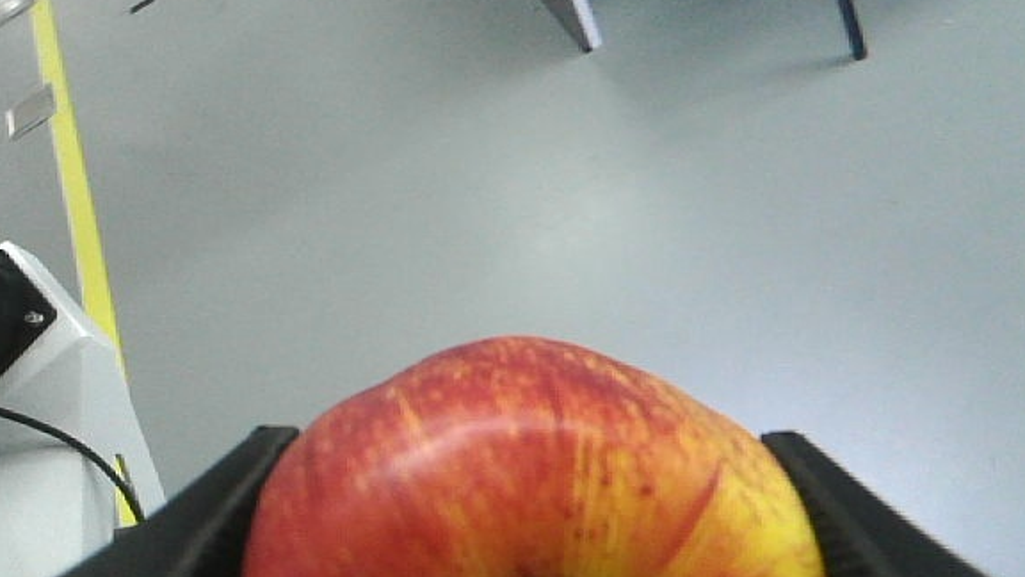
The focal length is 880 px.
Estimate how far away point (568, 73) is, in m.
1.53
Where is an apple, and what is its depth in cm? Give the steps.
Location: (522, 536)
Edge pixels: (250, 532), (812, 532)
Apparent size = 812 − 250 = 562 px
Physical size ≈ 6.3 cm
Depth = focal length × physical size / apparent size = 880 × 6.3 / 562 = 9.9 cm
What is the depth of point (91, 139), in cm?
185.1
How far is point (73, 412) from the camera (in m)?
0.56
